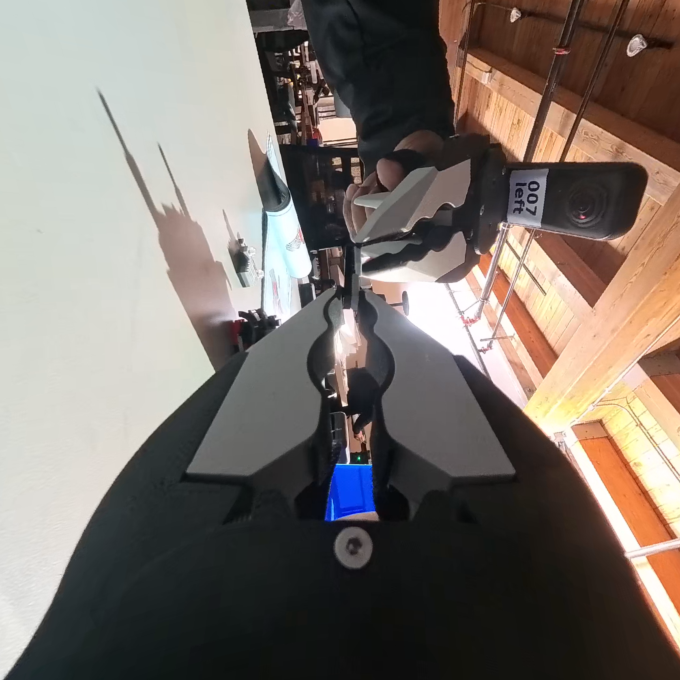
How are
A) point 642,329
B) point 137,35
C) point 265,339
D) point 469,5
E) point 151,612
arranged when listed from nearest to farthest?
point 151,612 → point 265,339 → point 137,35 → point 642,329 → point 469,5

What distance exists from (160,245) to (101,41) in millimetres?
80

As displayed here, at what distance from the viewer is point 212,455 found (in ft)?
0.229

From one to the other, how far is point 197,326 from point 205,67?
208mm

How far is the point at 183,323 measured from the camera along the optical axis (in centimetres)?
16.8

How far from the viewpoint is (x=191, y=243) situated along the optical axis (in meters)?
0.187

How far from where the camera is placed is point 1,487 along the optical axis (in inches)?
3.15

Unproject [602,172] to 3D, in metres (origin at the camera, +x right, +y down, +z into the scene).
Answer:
(0.155, -0.099, 0.180)

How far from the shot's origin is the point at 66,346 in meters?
0.100

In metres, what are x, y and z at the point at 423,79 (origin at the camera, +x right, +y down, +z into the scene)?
(0.067, -0.209, 0.247)

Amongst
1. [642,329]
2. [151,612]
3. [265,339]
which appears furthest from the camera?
[642,329]

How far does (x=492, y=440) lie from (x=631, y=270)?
2.705 meters

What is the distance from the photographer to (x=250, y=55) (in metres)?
0.406

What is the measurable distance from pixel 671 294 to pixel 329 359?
2.751 metres

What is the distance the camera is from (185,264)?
178 millimetres

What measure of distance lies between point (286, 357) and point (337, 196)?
5.031ft

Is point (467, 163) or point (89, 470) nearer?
point (89, 470)

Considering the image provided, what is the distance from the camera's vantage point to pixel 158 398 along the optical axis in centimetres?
14.2

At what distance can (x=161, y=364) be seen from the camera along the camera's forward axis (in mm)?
146

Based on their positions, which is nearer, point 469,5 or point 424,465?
point 424,465

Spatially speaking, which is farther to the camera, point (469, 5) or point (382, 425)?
point (469, 5)

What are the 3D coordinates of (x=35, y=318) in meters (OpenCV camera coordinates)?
(-0.081, -0.006, 0.091)

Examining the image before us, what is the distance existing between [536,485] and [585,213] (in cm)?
20.8
